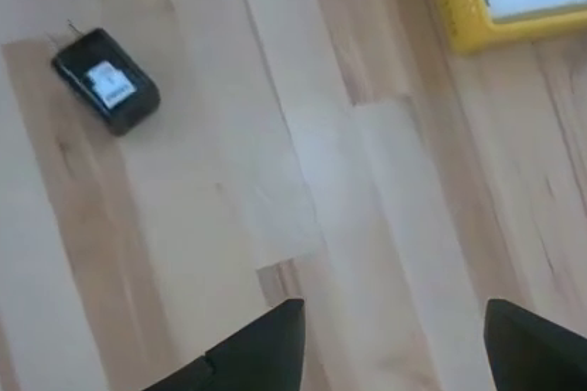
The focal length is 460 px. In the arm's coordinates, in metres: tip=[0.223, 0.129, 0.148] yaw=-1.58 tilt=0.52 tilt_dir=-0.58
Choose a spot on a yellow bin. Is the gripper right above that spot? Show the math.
Yellow bin: pixel (483, 34)
Where the gripper would land: (286, 287)
Gap right in the image: about 0.109 m
Gap up in the image: about 0.151 m
Image right, in the arm's axes = (cos(yaw), sin(yaw)) = (cos(-1.58), sin(-1.58)) = (-0.009, -1.000)
Image up, in the arm's axes = (-sin(yaw), cos(yaw)) = (1.000, -0.009)
Move = gap right * image right + gap up * image up = 0.109 * (-0.009, -1.000) + 0.151 * (1.000, -0.009) = (0.150, -0.110) m
New position = tip + move = (0.223, 0.129) + (0.150, -0.110) = (0.373, 0.019) m
Length of the move = sqrt(0.150^2 + (-0.110)^2) = 0.186 m
Lined up (within 0.02 m)? 0.186 >= 0.02, so no
